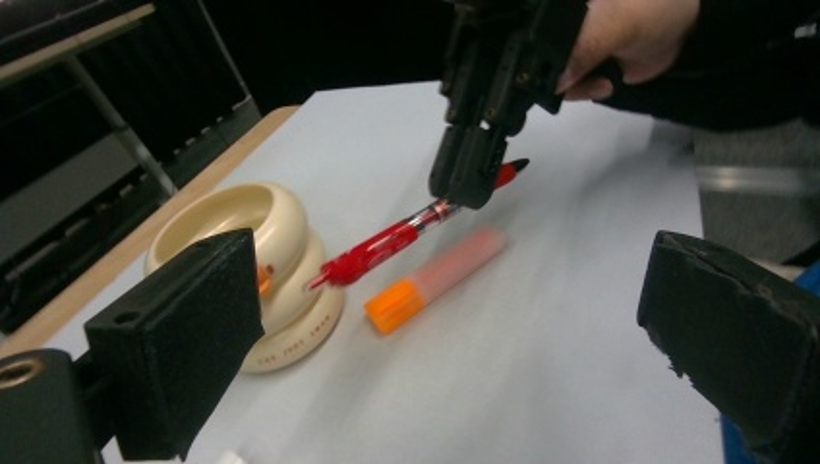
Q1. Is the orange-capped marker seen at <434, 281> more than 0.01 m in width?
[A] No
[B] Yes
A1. B

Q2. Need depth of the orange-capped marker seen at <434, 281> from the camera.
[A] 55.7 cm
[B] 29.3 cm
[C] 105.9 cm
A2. B

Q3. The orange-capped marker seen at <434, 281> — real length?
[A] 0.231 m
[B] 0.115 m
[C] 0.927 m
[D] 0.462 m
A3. B

